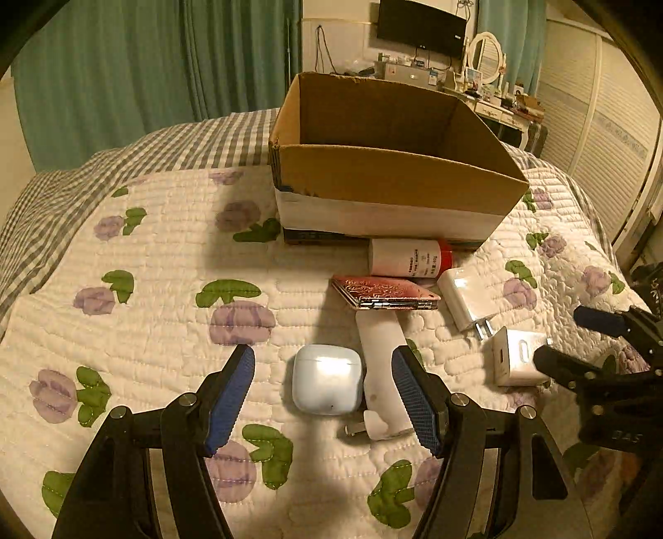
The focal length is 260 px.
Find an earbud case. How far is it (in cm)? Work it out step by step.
Pixel: (326, 384)
Opposite edges: (291, 379), (363, 382)
Span in pixels = sqrt((363 - 291)^2 + (382 - 379)^2) = 72 px
Physical span ≈ 4.8 cm
Depth = focal length * physical span / span in pixels = 260 * 4.8 / 72 = 17.3 cm
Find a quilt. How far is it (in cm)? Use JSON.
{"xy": [165, 298], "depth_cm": 19.1}
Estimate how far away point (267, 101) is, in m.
1.690
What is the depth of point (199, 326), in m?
0.182
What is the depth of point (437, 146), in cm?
31.1
